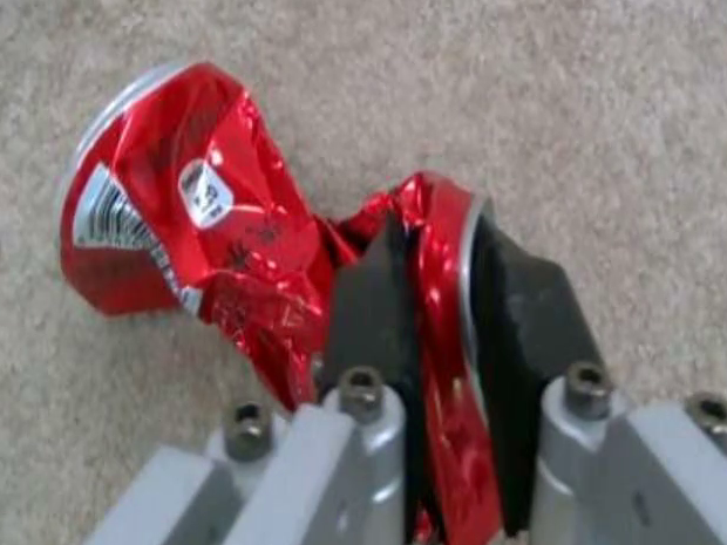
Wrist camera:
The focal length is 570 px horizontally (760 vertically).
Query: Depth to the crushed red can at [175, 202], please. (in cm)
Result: Approx. 12.7 centimeters
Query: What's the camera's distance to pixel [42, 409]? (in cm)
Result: Approx. 16.4 centimeters
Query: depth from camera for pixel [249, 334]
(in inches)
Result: Approx. 5.2 inches
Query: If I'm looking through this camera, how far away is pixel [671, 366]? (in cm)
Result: Approx. 14.6 centimeters
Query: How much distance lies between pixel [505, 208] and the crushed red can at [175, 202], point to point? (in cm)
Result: Approx. 9.0 centimeters
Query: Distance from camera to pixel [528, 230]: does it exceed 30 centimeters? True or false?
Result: False
